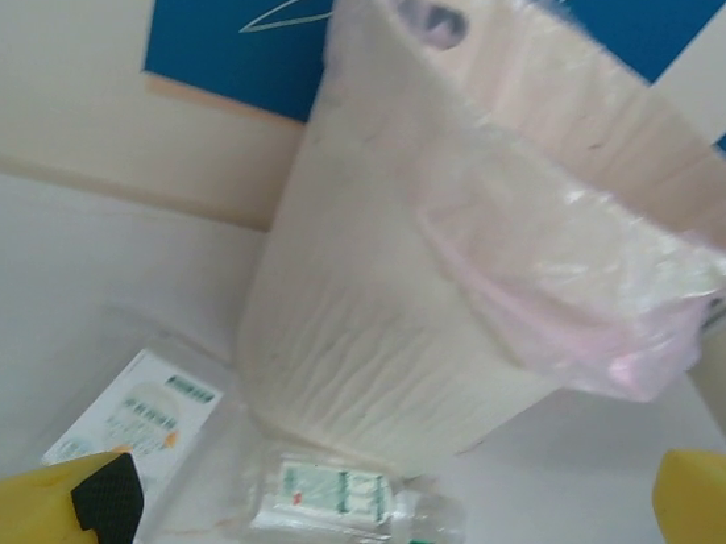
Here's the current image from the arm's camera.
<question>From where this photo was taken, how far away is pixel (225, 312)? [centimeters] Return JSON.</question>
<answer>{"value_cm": 44.9}</answer>
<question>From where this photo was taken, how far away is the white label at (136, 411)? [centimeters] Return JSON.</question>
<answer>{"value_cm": 31.1}</answer>
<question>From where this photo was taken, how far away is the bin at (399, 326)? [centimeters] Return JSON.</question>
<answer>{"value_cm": 25.5}</answer>
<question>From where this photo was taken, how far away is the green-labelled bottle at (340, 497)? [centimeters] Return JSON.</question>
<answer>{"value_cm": 32.0}</answer>
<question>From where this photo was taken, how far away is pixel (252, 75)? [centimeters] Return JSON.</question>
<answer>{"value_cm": 42.2}</answer>
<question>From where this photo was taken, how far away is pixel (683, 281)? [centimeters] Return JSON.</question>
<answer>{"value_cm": 19.2}</answer>
